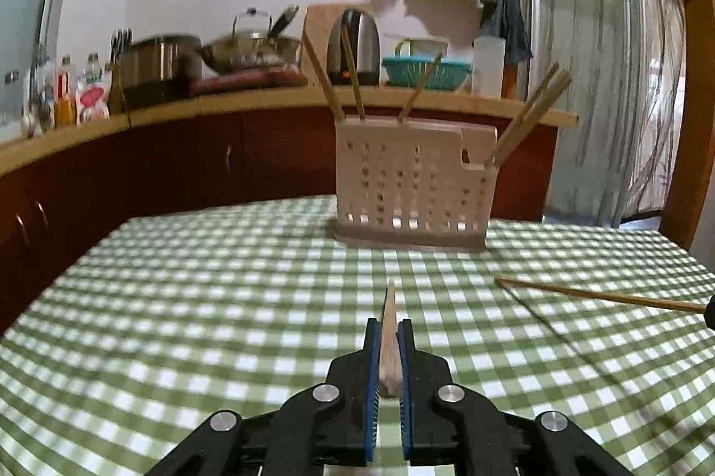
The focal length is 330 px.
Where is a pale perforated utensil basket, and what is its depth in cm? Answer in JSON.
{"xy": [415, 182], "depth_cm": 35.0}
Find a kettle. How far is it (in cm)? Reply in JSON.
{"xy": [358, 23], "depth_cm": 69.1}
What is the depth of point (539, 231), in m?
0.462
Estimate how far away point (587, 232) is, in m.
0.473
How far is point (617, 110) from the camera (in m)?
1.315
